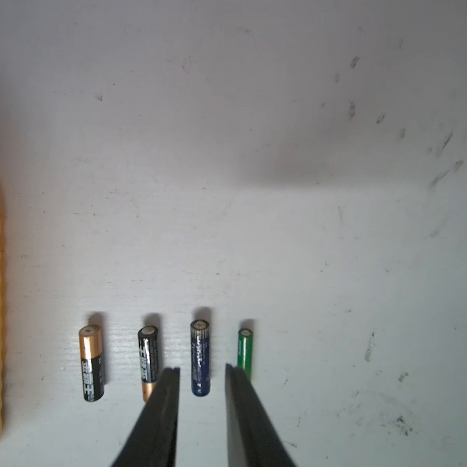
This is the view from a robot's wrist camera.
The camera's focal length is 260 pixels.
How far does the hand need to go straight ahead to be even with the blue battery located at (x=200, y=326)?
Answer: around 0.066m
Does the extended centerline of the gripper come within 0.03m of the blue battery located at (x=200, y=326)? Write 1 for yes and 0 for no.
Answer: 0
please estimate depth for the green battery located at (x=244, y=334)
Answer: around 0.175m
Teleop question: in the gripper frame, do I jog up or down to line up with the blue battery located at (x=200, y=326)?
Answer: down
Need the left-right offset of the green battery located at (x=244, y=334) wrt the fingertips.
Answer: 0.030m to the right
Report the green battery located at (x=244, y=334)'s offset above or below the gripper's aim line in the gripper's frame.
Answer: 0.048m down
